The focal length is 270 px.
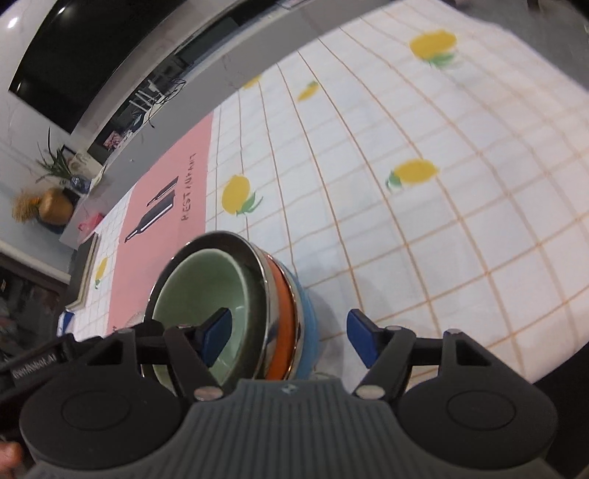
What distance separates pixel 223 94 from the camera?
4.592 feet

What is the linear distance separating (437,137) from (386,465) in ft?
0.915

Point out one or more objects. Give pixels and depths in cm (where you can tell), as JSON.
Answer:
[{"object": "green bowl", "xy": [206, 284]}, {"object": "white lemon-print tablecloth", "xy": [423, 221], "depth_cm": 21.1}]

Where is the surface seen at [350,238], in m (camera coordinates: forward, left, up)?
(0.244, -0.053, 0.009)

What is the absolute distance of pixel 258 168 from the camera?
36.1cm

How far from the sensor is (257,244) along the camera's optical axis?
303 mm

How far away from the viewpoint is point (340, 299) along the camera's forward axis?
8.87 inches

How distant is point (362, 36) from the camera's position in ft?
1.253

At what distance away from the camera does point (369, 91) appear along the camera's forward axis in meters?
0.310

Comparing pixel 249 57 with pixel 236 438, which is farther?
pixel 249 57

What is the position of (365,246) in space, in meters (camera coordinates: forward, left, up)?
(0.232, -0.064, 0.002)

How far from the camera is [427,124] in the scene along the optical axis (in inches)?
9.60

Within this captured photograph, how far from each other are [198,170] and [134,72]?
1.579m

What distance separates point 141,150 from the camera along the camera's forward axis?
1.561 meters

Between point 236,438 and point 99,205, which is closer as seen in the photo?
point 236,438

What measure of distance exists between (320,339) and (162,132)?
5.684 ft

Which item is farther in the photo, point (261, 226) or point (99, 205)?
point (99, 205)

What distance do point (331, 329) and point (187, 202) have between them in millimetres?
327
